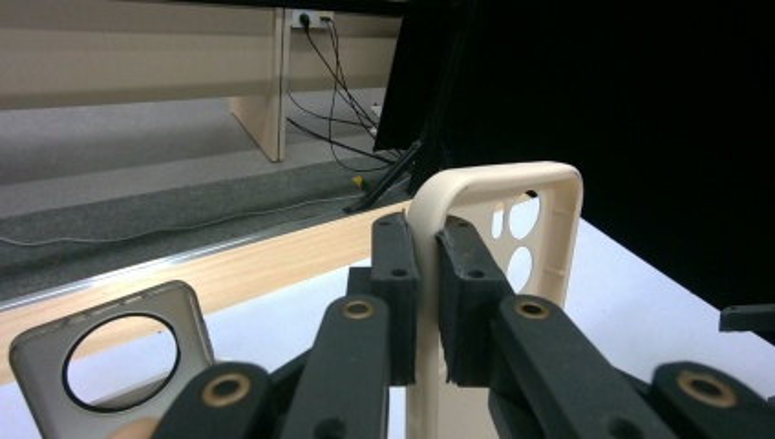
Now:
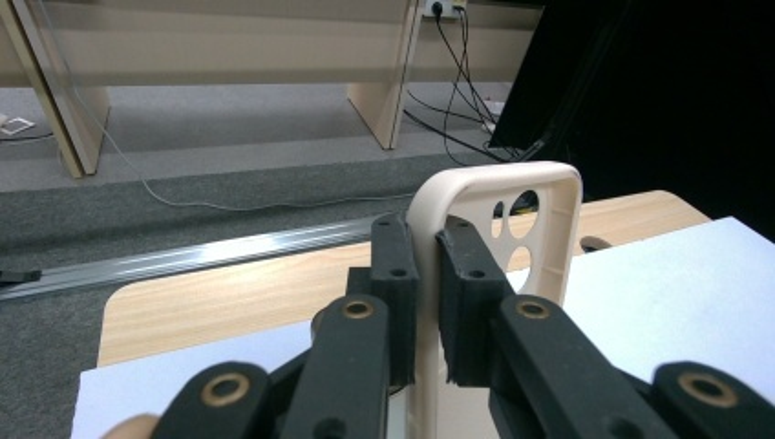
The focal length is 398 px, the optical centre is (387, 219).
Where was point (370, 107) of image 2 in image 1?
[254, 120]
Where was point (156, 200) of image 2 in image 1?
[1, 242]
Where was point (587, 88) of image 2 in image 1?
[450, 89]
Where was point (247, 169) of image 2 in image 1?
[119, 196]
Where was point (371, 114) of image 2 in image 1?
[256, 127]
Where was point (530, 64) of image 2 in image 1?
[398, 70]
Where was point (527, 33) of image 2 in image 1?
[391, 41]
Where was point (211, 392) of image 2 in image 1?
on the gripper
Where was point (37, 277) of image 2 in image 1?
out of view
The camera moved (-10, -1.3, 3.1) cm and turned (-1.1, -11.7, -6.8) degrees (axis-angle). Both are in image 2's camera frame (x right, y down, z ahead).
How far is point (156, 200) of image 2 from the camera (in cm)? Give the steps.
Match in image 1: (1, 242)
Lens distortion: small
Corrected for the turn = (1, 242) rotated by (1.1, 11.7, 6.8) degrees = (134, 197)
Parallax in x = 134 - 156 = -22 px
Pixels from centre = 134 - 387 = -253 px
Depth = (focal length * move right - pixels from centre * move ahead) / parallax = (398 * (-10) - (-253) * 3.1) / (-22) = (-3980 - (-784.3)) / (-22) = -3195.7 / (-22) = 145.3 cm
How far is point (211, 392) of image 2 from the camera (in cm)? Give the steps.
Match in image 1: it moves with the camera, so can't triangulate
Depth by eye ≈ 5.6 cm
